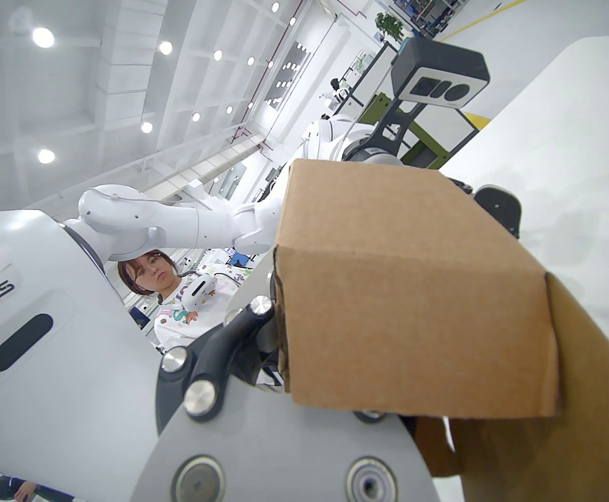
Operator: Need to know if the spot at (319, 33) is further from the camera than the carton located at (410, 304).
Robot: Yes.
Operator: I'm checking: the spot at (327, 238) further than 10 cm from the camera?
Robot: No.
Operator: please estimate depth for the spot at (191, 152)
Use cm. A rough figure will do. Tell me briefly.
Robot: From the lens, the spot at (191, 152) is about 501 cm away.
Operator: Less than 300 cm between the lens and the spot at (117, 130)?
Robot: No.
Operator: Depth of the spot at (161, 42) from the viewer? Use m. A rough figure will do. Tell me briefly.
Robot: The estimated depth of the spot at (161, 42) from the camera is 3.53 m.
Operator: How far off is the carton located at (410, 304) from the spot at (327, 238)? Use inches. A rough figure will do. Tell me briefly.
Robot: The distance separating the spot at (327, 238) and the carton located at (410, 304) is roughly 1 in.
